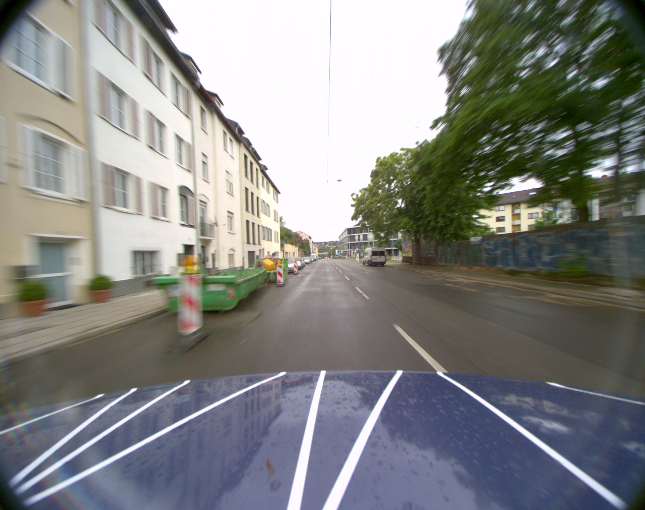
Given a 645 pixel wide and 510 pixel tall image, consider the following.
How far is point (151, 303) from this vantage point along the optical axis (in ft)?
27.2

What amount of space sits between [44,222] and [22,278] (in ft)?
5.47

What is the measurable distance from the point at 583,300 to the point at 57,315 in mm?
15856

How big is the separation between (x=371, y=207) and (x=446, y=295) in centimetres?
1482

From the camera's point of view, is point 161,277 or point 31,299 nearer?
point 31,299

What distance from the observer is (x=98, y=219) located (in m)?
8.12

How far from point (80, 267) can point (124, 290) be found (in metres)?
1.85

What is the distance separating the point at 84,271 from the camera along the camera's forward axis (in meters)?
7.56

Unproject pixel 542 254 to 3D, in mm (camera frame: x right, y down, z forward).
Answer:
(10331, -148, 10687)

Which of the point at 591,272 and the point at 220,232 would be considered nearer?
the point at 591,272

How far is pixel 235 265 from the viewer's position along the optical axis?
65.5ft

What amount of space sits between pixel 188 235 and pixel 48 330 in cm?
869

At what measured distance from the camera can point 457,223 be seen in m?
17.7

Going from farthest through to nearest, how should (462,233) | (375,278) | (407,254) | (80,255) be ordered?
(407,254) → (462,233) → (375,278) → (80,255)

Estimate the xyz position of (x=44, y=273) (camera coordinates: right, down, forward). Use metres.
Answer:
(-8.25, 0.47, 6.69)

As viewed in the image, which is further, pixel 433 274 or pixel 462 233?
pixel 462 233

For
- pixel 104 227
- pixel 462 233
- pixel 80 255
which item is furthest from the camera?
pixel 462 233

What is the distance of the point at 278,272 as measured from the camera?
14136 millimetres

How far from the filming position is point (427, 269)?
21700mm

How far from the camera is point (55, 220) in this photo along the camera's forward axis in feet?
22.1

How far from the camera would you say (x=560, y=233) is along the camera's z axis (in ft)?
32.4

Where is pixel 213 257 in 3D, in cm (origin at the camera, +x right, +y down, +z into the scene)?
(-778, -1, 1599)

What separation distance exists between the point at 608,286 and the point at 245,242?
73.9 ft
